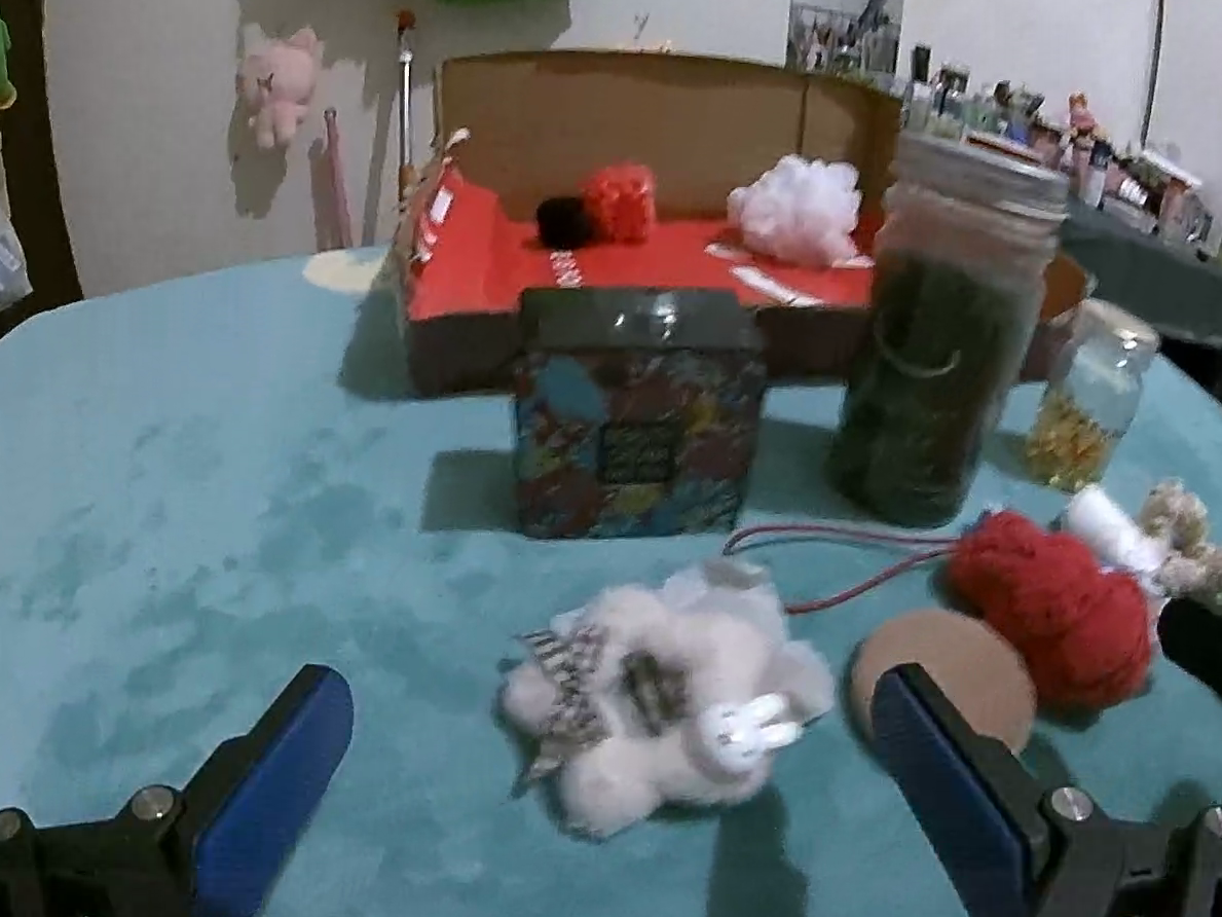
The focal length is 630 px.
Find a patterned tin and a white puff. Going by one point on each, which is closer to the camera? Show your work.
Patterned tin: pixel (638, 423), depth ≈ 16.8 cm
White puff: pixel (794, 203), depth ≈ 38.2 cm
Comparison: 16.8 < 38.2
Closer to the camera: patterned tin
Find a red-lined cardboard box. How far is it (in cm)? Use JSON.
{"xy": [680, 269], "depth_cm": 37.6}
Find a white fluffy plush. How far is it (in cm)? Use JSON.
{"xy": [661, 712], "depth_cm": 12.7}
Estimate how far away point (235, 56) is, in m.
0.924
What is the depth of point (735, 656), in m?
0.134
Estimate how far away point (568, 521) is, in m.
0.190
